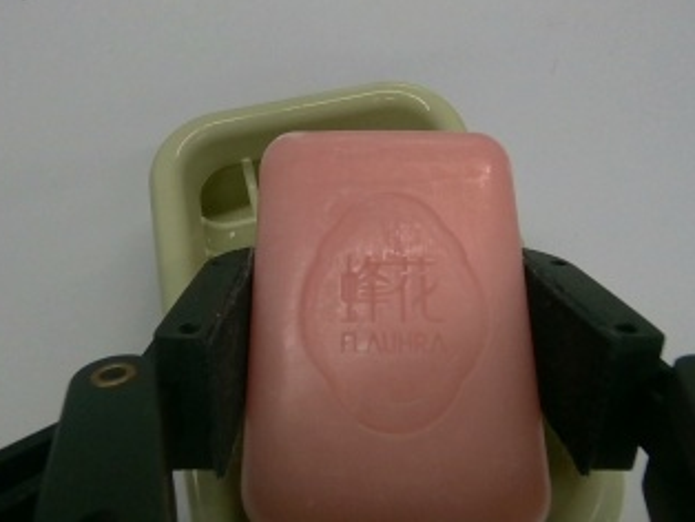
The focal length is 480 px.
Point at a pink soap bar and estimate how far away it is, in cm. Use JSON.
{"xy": [395, 427], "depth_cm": 6.9}
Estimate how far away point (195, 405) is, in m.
0.067
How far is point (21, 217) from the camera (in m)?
0.151
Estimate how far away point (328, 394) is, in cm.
7.1
